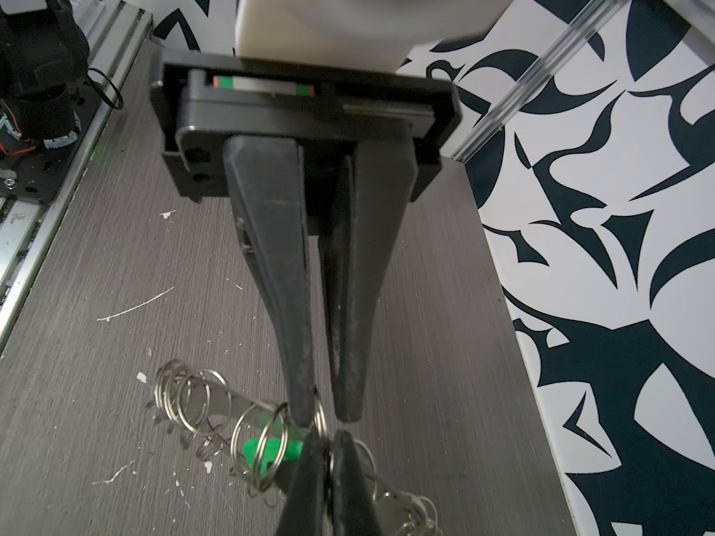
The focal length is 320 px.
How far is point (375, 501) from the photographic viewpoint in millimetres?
117

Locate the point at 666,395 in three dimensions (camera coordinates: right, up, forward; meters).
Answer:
(0.408, -0.158, 0.468)

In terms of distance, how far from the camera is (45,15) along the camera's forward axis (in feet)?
0.85

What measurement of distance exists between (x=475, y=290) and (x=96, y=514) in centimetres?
59.6

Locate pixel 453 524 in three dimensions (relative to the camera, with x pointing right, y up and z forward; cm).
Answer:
(11.4, -29.2, 40.2)

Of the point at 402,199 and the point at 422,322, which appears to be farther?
the point at 422,322

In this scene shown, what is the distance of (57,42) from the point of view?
0.889ft

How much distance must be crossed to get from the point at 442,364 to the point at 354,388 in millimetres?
438

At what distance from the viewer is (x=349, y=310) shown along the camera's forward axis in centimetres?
9.7

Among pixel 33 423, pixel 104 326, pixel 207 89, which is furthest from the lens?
pixel 104 326

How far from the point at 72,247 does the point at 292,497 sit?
39.5 centimetres

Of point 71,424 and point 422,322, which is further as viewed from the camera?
point 422,322

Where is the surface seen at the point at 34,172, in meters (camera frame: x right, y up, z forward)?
(-0.362, 0.100, 0.323)

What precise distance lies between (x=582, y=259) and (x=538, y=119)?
296 mm

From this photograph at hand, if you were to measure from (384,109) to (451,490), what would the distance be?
456mm

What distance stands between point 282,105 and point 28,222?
39.4cm

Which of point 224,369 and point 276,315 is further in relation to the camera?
point 224,369

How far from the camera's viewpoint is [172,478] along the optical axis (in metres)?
0.28

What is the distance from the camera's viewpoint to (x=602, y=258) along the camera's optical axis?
558 mm

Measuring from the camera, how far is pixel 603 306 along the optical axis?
1.789ft

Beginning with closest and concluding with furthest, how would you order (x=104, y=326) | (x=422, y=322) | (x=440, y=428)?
(x=104, y=326) → (x=440, y=428) → (x=422, y=322)

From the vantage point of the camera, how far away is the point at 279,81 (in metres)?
0.10

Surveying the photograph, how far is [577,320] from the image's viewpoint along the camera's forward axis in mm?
574
